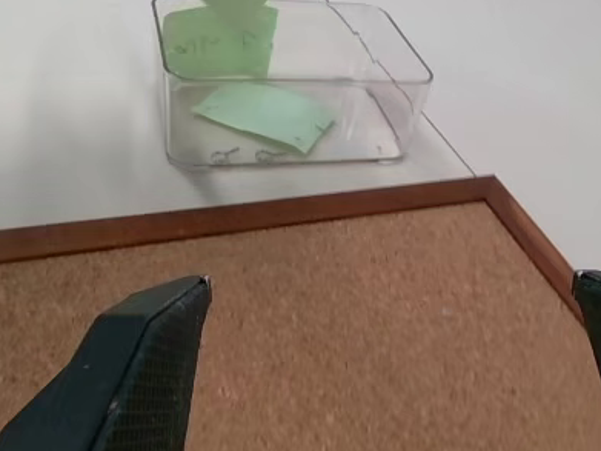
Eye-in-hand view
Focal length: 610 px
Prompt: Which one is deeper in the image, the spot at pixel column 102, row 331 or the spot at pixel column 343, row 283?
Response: The spot at pixel column 343, row 283 sits farther back.

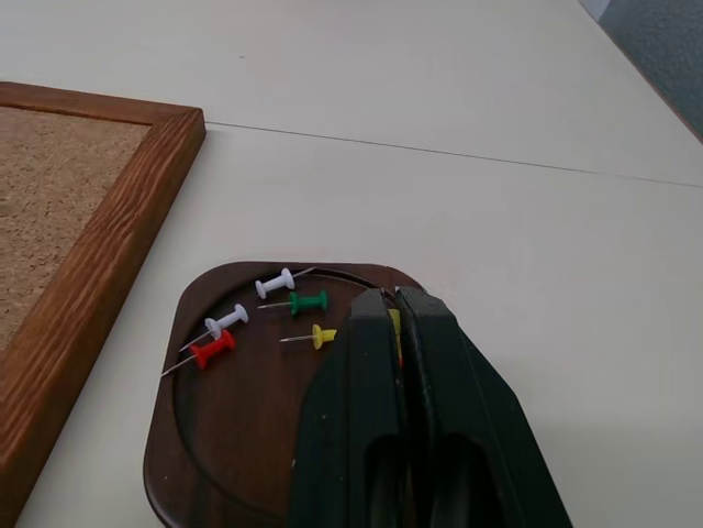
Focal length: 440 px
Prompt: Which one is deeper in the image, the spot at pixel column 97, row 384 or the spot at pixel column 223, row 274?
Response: The spot at pixel column 223, row 274 sits farther back.

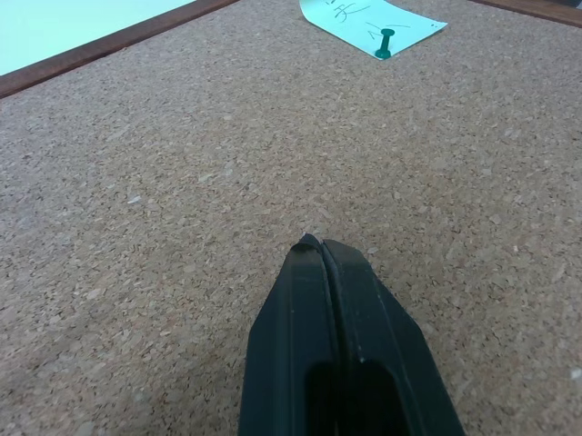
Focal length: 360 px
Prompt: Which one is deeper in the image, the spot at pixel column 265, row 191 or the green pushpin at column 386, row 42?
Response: The green pushpin at column 386, row 42 sits farther back.

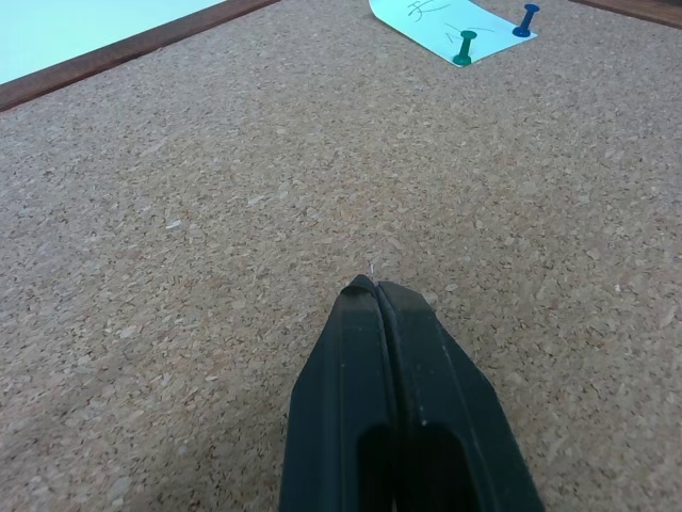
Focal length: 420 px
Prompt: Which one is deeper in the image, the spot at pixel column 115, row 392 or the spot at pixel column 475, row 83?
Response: The spot at pixel column 475, row 83 sits farther back.

